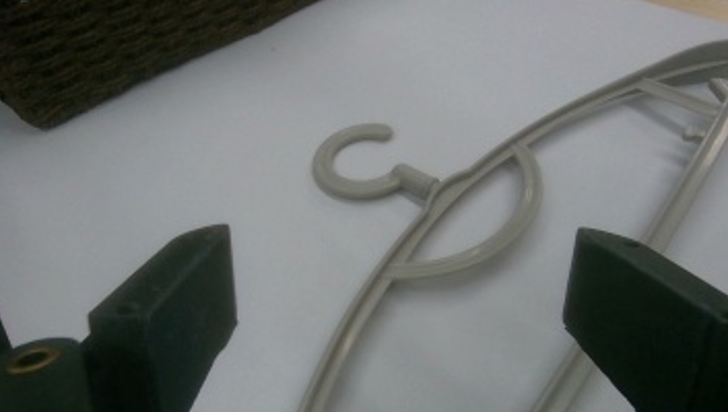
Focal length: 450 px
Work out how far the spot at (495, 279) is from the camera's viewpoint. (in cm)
Somewhere near 21.2 cm.
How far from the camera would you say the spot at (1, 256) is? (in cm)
24.1 cm.
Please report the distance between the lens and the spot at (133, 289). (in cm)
The spot at (133, 289) sits about 7.1 cm away.
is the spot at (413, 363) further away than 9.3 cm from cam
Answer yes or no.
Yes.
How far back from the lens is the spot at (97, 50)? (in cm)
Looks like 31.4 cm.
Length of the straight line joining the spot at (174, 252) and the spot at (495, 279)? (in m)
Approximately 0.164 m.
